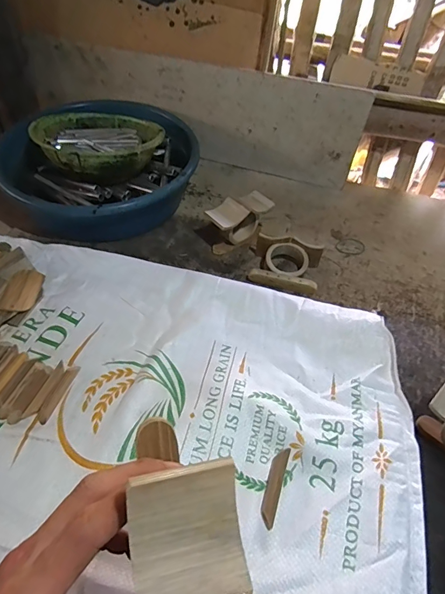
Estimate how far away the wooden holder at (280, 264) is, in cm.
62.8
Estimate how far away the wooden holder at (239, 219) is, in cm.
67.2
